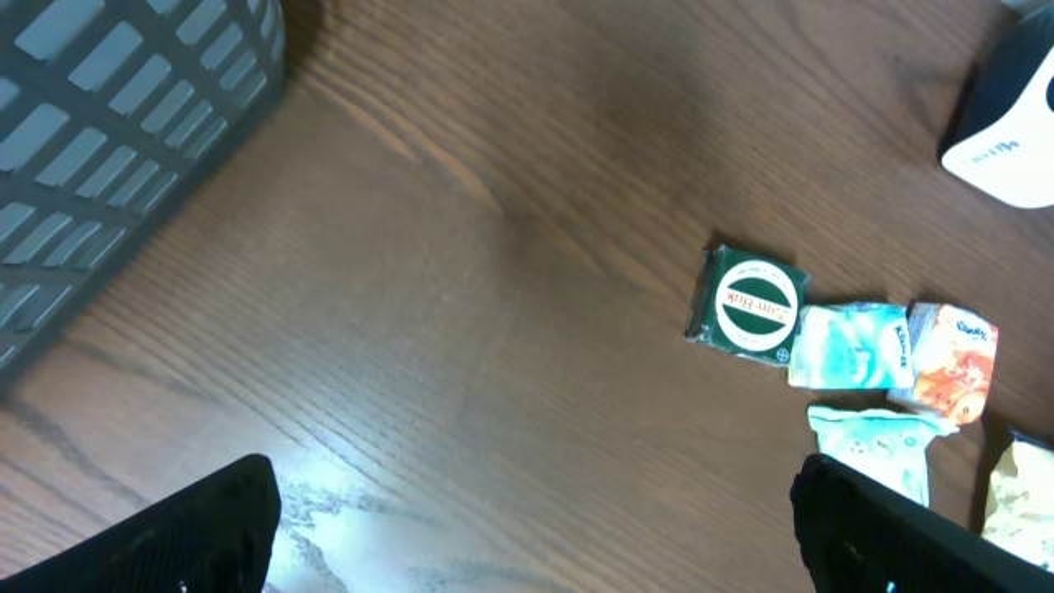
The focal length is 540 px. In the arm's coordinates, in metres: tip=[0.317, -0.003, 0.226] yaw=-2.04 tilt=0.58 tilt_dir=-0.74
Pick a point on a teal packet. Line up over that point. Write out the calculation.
Teal packet: pixel (850, 354)
Going straight down, the gripper lands at: (461, 391)
Error right in the image ≈ 0.239 m
Error up in the image ≈ 0.025 m
Image right, in the arm's axes = (cos(yaw), sin(yaw)) = (cos(-2.04), sin(-2.04)) = (-0.452, -0.892)
Image up, in the arm's axes = (-sin(yaw), cos(yaw)) = (0.892, -0.452)
Move = error right * image right + error up * image up = 0.239 * (-0.452, -0.892) + 0.025 * (0.892, -0.452) = (-0.086, -0.224) m
New position = tip + move = (0.317, -0.003) + (-0.086, -0.224) = (0.231, -0.227) m
Distance to move = sqrt((-0.086)^2 + (-0.224)^2) = 0.240 m
Lined up already (within 0.02 m)? 0.240 >= 0.02, so no
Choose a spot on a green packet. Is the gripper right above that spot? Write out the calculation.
Green packet: pixel (748, 297)
Going straight down, the gripper lands at: (461, 391)
Error right in the image ≈ 0.173 m
Error up in the image ≈ 0.060 m
Image right, in the arm's axes = (cos(yaw), sin(yaw)) = (cos(-2.04), sin(-2.04)) = (-0.452, -0.892)
Image up, in the arm's axes = (-sin(yaw), cos(yaw)) = (0.892, -0.452)
Move = error right * image right + error up * image up = 0.173 * (-0.452, -0.892) + 0.060 * (0.892, -0.452) = (-0.025, -0.181) m
New position = tip + move = (0.317, -0.003) + (-0.025, -0.181) = (0.292, -0.184) m
Distance to move = sqrt((-0.025)^2 + (-0.181)^2) = 0.183 m
Lined up (within 0.02 m)? 0.183 >= 0.02, so no
